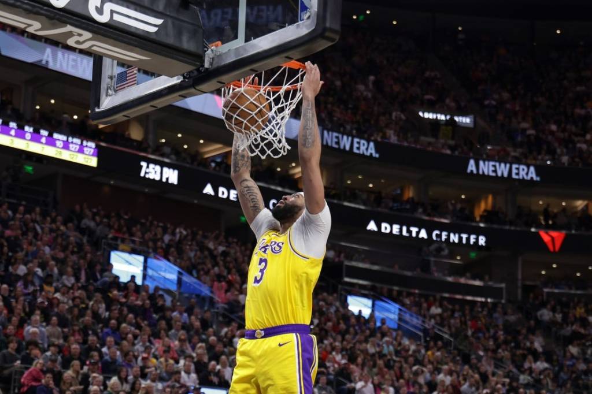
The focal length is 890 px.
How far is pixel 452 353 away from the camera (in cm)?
2458

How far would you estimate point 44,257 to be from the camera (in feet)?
57.2

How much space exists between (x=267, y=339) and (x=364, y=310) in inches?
775

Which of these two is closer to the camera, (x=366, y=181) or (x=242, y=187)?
(x=242, y=187)

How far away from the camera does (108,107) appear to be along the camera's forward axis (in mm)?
6172

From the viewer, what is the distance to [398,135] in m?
34.2

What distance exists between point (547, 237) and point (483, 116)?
6.43 m

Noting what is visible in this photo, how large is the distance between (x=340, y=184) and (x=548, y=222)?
837cm

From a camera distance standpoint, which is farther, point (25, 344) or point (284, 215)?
point (25, 344)

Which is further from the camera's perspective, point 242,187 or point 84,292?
point 84,292

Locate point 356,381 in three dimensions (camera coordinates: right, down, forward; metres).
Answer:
(1.22, 3.69, 17.91)

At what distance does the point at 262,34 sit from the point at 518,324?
2589 cm

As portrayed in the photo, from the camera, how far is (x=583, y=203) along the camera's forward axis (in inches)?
1518

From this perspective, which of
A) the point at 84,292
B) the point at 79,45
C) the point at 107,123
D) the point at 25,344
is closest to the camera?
the point at 79,45

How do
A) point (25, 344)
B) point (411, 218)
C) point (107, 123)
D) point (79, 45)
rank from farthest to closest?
point (411, 218)
point (25, 344)
point (107, 123)
point (79, 45)

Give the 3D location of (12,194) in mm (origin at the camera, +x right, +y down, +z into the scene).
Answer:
(-7566, -69, 23812)

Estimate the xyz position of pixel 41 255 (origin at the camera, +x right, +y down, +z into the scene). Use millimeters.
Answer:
(-4960, 1134, 17422)

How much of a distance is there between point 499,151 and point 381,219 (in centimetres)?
618

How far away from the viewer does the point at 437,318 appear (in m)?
27.4

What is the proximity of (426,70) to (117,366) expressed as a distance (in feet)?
92.5

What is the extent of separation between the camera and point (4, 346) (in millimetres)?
13391

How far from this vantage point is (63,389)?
488 inches

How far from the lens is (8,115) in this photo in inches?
925
